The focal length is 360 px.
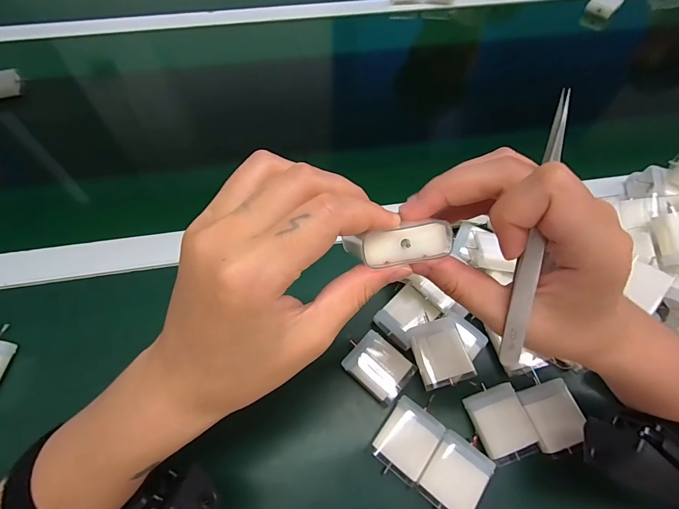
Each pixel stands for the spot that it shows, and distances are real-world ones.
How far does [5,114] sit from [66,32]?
20.5 centimetres

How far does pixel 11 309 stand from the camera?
1.107 feet

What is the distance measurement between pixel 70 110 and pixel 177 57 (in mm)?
506

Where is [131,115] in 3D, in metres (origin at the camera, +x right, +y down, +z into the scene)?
(-0.965, -0.646, 1.655)

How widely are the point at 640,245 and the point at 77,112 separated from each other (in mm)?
1933

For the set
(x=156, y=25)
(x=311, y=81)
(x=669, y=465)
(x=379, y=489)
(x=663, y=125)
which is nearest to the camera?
(x=669, y=465)

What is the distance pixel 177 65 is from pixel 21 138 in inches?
45.62

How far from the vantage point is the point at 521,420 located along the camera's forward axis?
0.941 feet

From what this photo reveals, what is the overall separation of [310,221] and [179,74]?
75.68 inches

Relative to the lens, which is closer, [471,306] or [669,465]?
[471,306]

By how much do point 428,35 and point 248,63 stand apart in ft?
3.39

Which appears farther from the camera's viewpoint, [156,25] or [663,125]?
[663,125]

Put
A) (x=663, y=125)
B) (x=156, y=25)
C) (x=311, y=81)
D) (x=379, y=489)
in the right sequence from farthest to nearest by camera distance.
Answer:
(x=311, y=81)
(x=663, y=125)
(x=156, y=25)
(x=379, y=489)

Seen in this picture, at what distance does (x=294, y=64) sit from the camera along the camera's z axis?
1.90 meters

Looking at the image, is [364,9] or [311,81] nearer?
[364,9]

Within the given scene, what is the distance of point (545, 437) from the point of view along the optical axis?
0.28m

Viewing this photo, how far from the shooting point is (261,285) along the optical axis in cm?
12.5

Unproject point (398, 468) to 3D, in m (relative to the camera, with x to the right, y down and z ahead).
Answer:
(0.045, 0.162, 0.271)

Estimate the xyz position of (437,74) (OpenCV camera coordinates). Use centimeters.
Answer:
(34.2, -62.5, 124.2)

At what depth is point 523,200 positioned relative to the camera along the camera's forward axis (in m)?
0.14

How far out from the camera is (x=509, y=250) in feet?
0.50

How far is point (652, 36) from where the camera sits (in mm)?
1352

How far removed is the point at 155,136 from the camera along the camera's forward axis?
1.77m
